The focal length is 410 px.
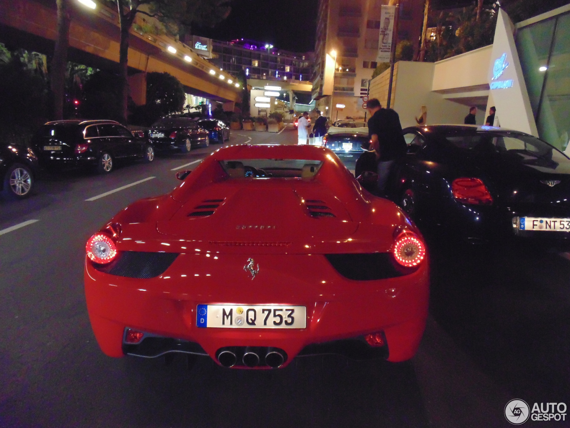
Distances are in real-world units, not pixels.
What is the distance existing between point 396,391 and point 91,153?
1025 centimetres

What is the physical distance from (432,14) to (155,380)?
49630 mm

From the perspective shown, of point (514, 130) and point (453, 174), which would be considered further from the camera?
point (514, 130)

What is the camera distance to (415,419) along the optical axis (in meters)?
2.14

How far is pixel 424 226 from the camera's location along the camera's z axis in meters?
5.31

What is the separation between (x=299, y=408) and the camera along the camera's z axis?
2.20 metres

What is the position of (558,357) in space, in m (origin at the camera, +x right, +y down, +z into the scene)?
(1.85, 0.97, 2.77)

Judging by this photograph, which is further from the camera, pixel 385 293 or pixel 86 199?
pixel 86 199

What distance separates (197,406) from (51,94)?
53.4ft

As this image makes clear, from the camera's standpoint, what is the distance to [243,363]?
200 centimetres

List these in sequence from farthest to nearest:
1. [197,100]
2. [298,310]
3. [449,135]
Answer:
[197,100] > [449,135] > [298,310]

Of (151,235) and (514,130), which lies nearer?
(151,235)

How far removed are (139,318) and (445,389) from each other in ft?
5.85

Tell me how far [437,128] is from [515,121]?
28.1 ft

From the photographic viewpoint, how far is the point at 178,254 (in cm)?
204

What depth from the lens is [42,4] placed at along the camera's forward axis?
17719 millimetres

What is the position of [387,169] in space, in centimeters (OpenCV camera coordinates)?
(156, -68, 626)

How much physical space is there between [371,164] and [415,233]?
5.77 m

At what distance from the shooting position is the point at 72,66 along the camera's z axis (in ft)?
88.7

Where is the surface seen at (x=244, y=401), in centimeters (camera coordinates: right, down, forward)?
(-22, 103, 226)

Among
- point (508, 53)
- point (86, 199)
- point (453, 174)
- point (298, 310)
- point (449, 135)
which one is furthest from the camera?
point (508, 53)

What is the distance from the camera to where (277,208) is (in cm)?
242

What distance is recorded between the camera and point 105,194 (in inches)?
325
